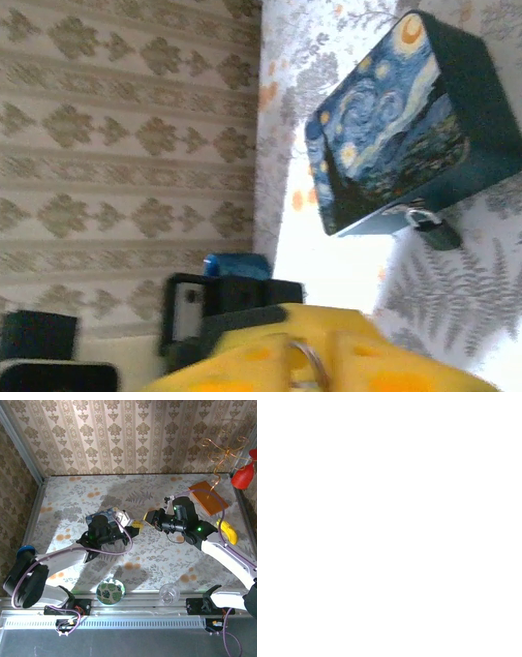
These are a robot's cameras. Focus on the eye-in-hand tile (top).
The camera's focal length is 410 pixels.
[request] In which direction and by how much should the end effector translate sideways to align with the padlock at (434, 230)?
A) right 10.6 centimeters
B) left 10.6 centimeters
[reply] A
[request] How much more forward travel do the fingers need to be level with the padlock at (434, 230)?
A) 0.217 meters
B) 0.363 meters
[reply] A
